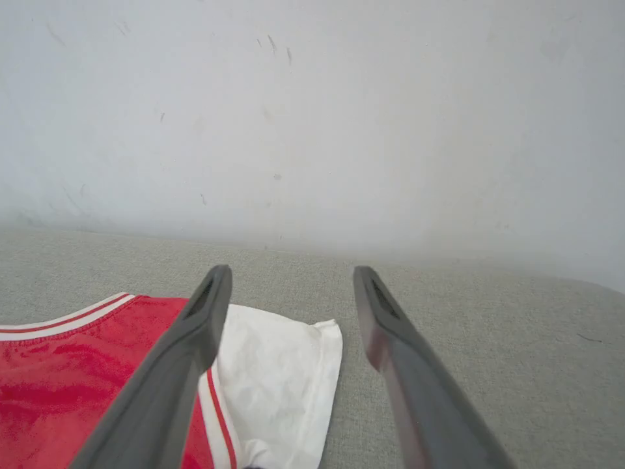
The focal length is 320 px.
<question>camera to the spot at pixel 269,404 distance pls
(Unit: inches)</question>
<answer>Approx. 9 in</answer>
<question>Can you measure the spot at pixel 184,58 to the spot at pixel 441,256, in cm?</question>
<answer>Approx. 45 cm</answer>
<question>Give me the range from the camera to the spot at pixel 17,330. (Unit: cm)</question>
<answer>Approx. 27 cm</answer>
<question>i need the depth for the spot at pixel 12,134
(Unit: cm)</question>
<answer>Approx. 49 cm</answer>
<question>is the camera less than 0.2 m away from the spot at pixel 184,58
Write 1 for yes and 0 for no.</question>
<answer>0</answer>
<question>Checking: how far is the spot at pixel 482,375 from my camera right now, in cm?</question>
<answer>Approx. 26 cm</answer>
